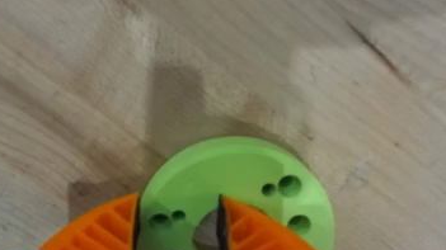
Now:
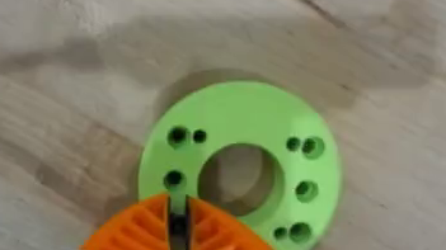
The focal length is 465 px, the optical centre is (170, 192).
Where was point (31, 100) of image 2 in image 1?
[80, 111]
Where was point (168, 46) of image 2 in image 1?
[230, 78]
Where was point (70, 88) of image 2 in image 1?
[123, 105]
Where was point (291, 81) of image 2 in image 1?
[346, 131]
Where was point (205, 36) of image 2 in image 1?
[270, 73]
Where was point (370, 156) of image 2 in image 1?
[404, 213]
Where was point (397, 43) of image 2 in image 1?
out of view
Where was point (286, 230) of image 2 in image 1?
out of view
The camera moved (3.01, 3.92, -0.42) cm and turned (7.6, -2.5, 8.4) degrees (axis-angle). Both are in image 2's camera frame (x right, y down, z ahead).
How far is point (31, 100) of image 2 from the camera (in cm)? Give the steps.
Same point in image 1: (80, 111)
Lens distortion: small
Without the rotation = (80, 111) rotated by (-7.6, 2.5, -8.4) degrees = (96, 186)
Disparity in y = 186 - 100 = 86 px
Pixels from centre = 186 - 192 = -6 px
Depth = (focal length * move down - pixels from centre * move ahead) / disparity = (465 * 3.92 - (-6) * (-0.42)) / 86 = (1822.8 - 2.52) / 86 = 1820.28 / 86 = 21.2 cm
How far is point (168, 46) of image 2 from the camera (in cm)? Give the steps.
Same point in image 1: (230, 78)
Lens distortion: small
Without the rotation = (230, 78) rotated by (-7.6, 2.5, -8.4) degrees = (236, 132)
Disparity in y = 132 - 46 = 86 px
Pixels from centre = 132 - 192 = -60 px
Depth = (focal length * move down - pixels from centre * move ahead) / disparity = (465 * 3.92 - (-60) * (-0.42)) / 86 = (1822.8 - 25.2) / 86 = 1797.6 / 86 = 20.9 cm
